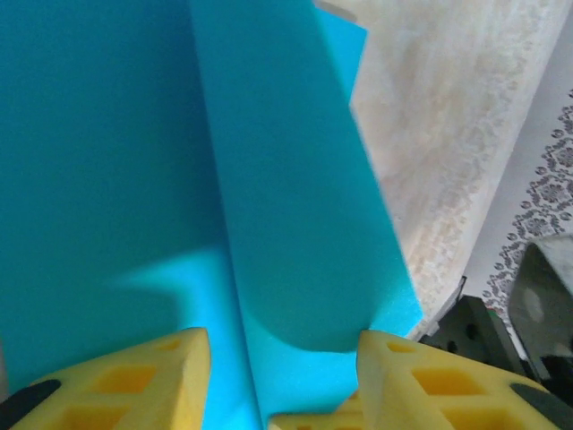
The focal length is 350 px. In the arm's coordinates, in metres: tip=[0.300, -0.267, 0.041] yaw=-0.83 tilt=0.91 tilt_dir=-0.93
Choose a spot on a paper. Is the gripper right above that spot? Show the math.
Paper: at (98, 134)
Going straight down, the gripper lands at: (263, 333)
Gap right in the image ≈ -0.024 m
Gap up in the image ≈ 0.058 m
Image right, in the arm's axes = (cos(yaw), sin(yaw)) = (cos(-0.83), sin(-0.83)) = (0.675, -0.738)
Image up, in the arm's axes = (-sin(yaw), cos(yaw)) = (0.738, 0.675)
Move = gap right × image right + gap up × image up = -0.024 × (0.675, -0.738) + 0.058 × (0.738, 0.675) = (0.027, 0.057) m
Target = tip + move = (0.300, -0.267) + (0.027, 0.057) = (0.327, -0.210) m
Length of the move = √(0.027² + 0.057²) = 0.063 m
Lined up (within 0.02 m)? 0.063 ≥ 0.02, so no
